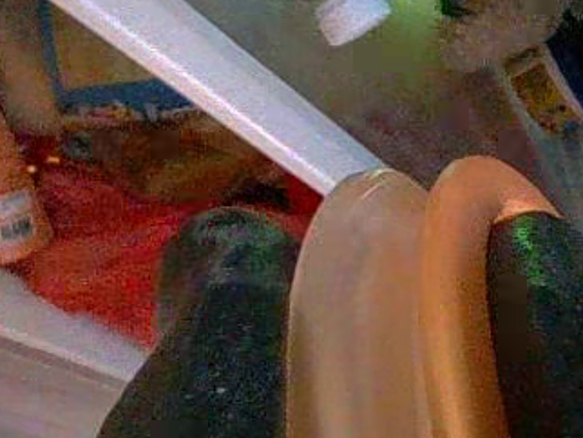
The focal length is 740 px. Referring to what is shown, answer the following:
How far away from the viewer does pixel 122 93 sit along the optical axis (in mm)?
425

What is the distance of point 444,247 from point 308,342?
0.02m

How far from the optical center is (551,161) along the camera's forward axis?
59.7 cm

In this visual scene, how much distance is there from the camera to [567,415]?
0.200ft

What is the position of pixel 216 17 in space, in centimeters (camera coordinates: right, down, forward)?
(-3.0, -8.3, 30.3)

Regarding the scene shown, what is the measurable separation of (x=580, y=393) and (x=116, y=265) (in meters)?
0.41

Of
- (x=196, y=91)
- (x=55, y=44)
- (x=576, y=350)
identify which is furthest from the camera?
(x=55, y=44)

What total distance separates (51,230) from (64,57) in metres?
0.10

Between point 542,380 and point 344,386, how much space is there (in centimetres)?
2.1

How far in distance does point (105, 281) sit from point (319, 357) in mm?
388

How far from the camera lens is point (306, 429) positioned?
76 mm

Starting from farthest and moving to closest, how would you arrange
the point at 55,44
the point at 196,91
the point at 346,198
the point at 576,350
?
the point at 55,44 → the point at 196,91 → the point at 346,198 → the point at 576,350

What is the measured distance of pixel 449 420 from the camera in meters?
0.07

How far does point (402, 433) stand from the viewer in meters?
0.07

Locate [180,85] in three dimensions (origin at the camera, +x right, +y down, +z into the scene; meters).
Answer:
(-0.040, -0.049, 0.272)

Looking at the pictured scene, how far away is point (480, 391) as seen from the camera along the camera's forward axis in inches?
2.81

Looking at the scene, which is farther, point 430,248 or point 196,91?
point 196,91

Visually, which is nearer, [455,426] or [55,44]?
[455,426]

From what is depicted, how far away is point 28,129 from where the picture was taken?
43.5cm

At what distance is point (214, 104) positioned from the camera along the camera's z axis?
28.0cm

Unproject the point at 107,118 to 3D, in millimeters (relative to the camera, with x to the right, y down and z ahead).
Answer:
(-107, -59, 436)

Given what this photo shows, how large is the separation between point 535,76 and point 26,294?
0.40 m

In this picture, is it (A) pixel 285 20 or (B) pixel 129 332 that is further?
(B) pixel 129 332
